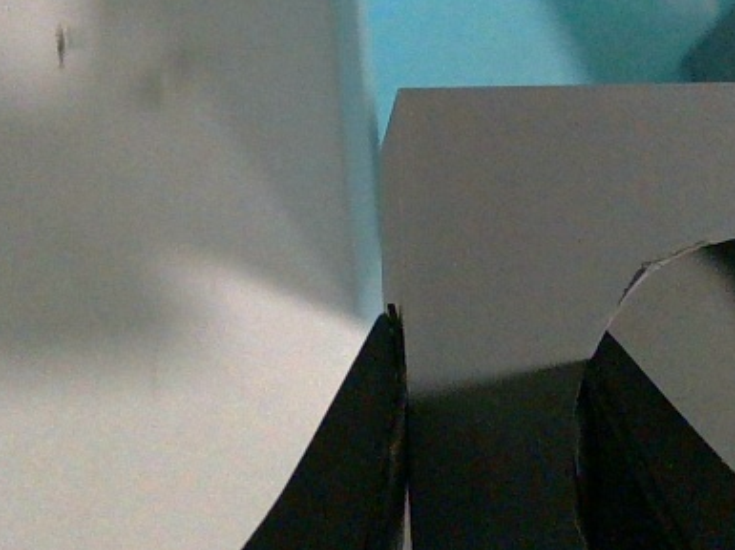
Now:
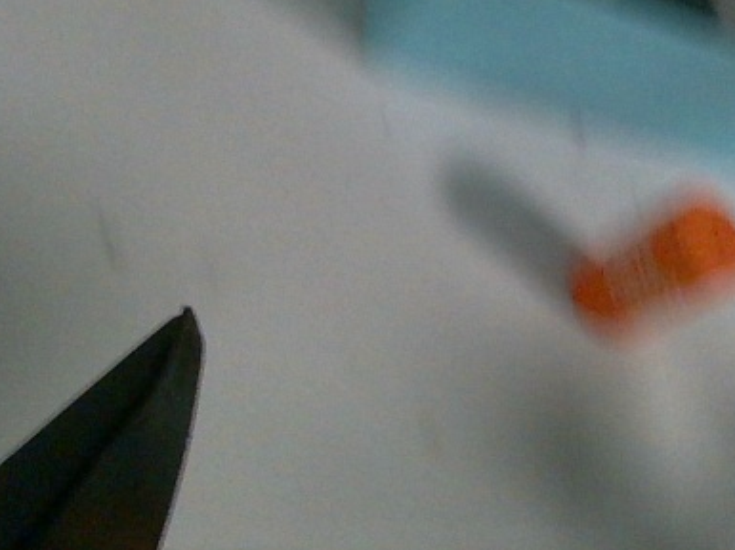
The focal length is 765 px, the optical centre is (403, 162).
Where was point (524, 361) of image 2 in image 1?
out of view
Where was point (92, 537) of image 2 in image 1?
on the gripper
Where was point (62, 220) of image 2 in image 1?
out of view
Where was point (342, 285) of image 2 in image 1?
out of view
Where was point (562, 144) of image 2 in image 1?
hidden
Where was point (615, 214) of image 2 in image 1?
hidden
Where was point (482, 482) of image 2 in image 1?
out of view
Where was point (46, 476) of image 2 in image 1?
on the gripper
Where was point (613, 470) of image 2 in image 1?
out of view
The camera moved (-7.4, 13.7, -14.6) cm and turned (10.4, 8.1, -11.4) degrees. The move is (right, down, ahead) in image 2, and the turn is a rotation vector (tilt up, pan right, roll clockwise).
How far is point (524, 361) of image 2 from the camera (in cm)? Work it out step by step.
In image 1: out of view, so can't triangulate
Depth by eye ~ 37.4 cm
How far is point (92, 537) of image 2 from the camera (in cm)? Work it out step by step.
In image 1: it moves with the camera, so can't triangulate
Depth by eye ~ 7.3 cm
